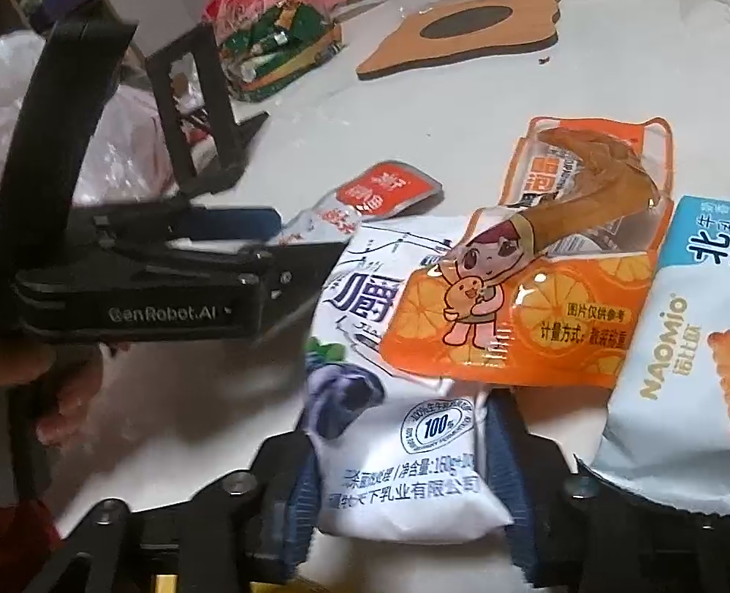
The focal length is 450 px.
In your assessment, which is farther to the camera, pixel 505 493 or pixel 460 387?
pixel 460 387

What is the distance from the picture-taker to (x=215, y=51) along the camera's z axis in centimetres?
31.9

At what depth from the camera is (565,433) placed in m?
0.122

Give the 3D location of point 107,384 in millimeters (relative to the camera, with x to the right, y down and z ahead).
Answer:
(-159, 54, 240)

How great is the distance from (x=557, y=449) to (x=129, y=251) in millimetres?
141

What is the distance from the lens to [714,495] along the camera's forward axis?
6.3 cm

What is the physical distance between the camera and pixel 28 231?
0.380 feet

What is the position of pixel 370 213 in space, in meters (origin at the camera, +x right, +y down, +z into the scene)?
(0.003, -0.039, 0.209)

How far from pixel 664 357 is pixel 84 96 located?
0.560 ft

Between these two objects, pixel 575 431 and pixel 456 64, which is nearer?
pixel 575 431

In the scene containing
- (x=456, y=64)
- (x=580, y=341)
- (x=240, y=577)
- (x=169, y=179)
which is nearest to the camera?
(x=240, y=577)

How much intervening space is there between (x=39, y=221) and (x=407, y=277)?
0.399 ft

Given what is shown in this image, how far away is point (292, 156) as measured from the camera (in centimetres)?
32.8

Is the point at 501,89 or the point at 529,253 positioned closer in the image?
the point at 529,253

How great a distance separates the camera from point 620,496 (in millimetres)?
67

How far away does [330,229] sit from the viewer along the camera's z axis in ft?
0.692

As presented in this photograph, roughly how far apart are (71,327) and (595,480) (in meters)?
0.144

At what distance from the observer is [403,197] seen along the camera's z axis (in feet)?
0.690

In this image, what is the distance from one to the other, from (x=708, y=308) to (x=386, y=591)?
0.115 metres

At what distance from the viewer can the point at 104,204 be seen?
0.661 feet

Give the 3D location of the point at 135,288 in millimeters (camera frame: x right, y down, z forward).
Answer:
(-69, -2, 123)

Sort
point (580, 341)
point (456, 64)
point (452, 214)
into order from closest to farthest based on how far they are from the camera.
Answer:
point (580, 341) < point (452, 214) < point (456, 64)

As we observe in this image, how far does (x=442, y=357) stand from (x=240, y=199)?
0.816ft
